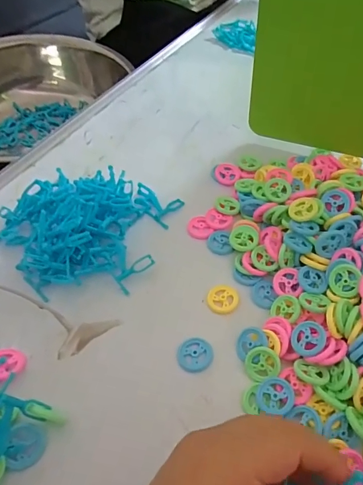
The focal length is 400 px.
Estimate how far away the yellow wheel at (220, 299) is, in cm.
37.8
